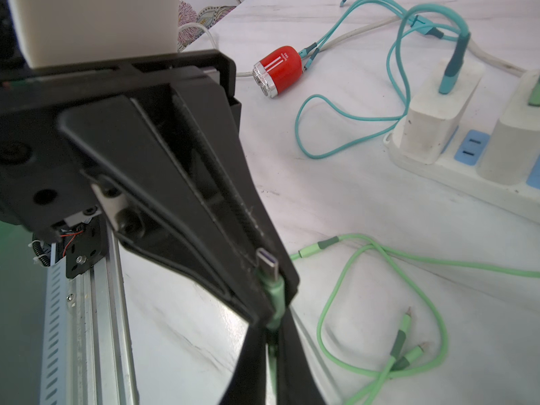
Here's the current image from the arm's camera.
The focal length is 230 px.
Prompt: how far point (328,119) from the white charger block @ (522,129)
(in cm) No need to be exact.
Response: 19

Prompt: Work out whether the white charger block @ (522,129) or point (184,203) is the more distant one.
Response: white charger block @ (522,129)

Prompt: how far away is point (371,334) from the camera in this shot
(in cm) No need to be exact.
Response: 19

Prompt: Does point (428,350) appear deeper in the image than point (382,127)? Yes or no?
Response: no

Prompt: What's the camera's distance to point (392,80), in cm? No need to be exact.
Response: 28

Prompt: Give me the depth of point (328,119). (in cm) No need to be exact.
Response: 30

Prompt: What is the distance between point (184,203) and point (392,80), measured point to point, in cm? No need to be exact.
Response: 32

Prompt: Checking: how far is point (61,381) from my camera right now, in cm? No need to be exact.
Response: 28

